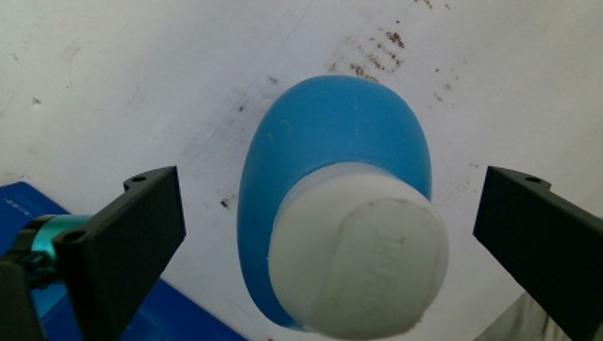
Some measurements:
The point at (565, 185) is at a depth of 25.5 cm.
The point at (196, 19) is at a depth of 21.7 cm.
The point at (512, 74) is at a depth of 23.4 cm.
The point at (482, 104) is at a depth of 23.8 cm.
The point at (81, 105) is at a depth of 22.6 cm.
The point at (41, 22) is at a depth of 21.4 cm.
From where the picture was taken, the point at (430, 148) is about 24.4 cm away.
